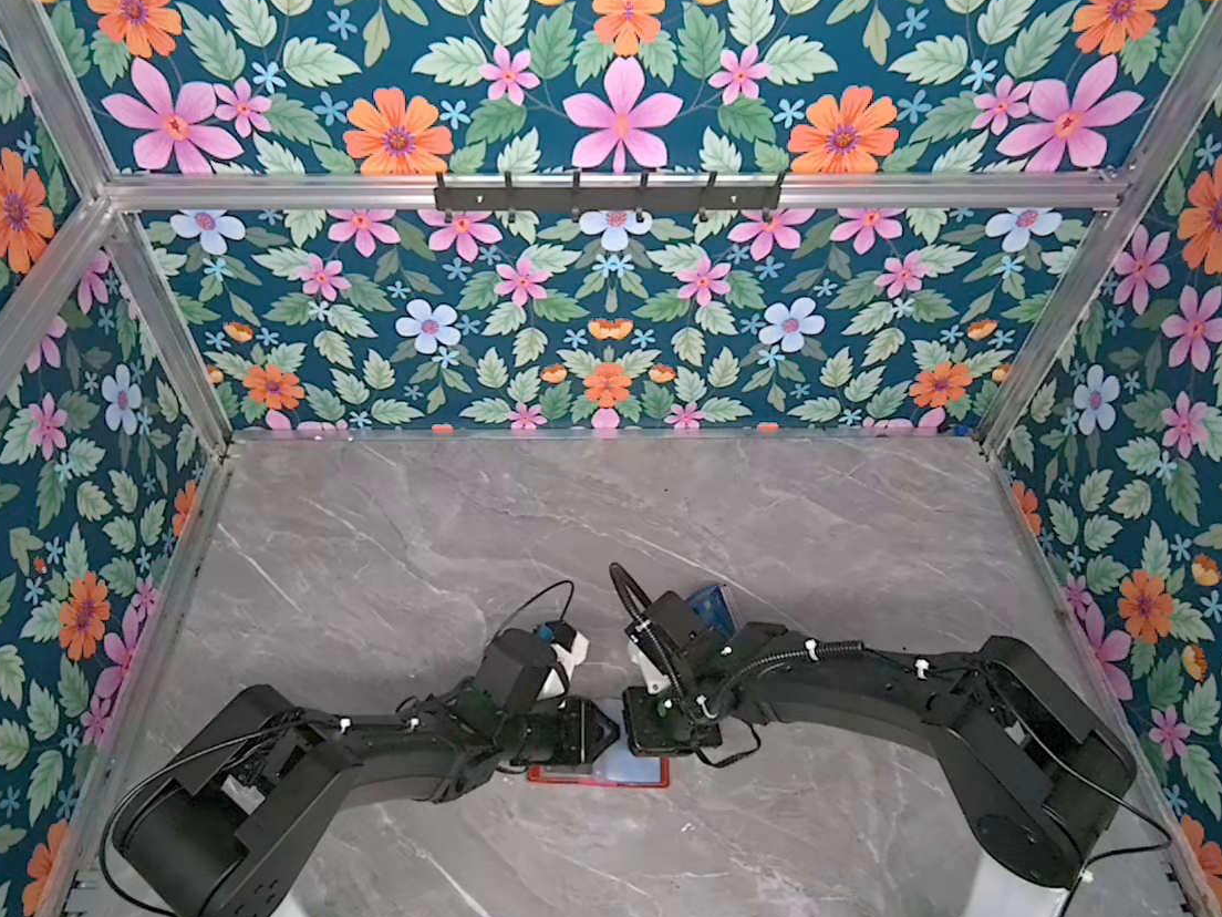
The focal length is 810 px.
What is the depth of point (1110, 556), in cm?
102.2
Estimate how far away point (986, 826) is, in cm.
50.6
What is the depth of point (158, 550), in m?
1.129
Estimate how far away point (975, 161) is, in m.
0.934
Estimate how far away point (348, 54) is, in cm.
84.5
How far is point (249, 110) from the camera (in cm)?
88.9
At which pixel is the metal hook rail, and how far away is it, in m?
(711, 199), 0.935 m
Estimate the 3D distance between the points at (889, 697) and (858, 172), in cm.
66.6
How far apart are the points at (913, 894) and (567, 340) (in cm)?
79.2
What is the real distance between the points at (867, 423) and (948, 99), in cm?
49.7
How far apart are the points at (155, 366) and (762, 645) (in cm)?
90.4
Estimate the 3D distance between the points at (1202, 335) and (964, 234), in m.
0.278
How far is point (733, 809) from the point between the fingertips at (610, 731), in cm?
15.5
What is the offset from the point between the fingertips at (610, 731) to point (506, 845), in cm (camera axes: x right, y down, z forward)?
-11.3, 11.0, -4.1
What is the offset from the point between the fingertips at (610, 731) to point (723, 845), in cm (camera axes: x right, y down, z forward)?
11.8, 10.9, -4.4
